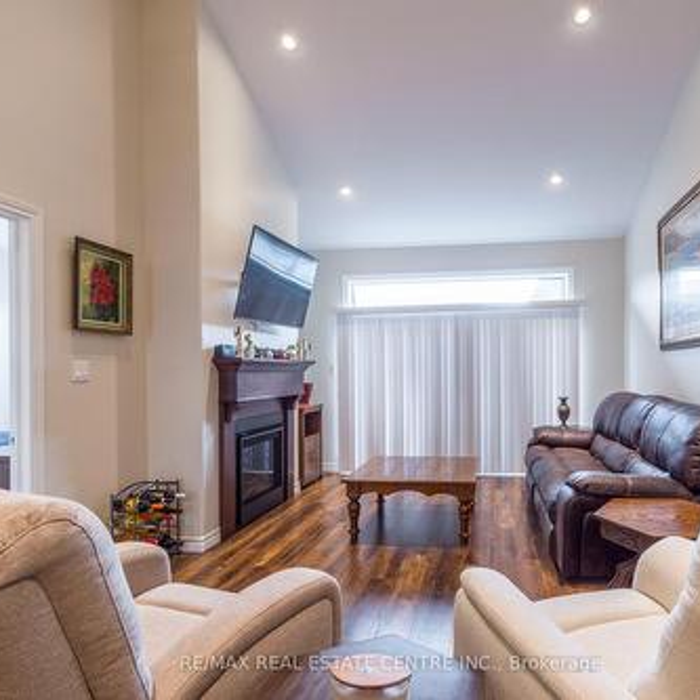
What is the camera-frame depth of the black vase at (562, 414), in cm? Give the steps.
Opposite edges: (563, 395), (563, 429)
Real span across the view ~ 32.7 cm
Apparent span = 429 - 395 = 34 px
Focal length ~ 540 px
Distance = focal length * real span / apparent span = 540 * 32.7 / 34 = 519.4 cm
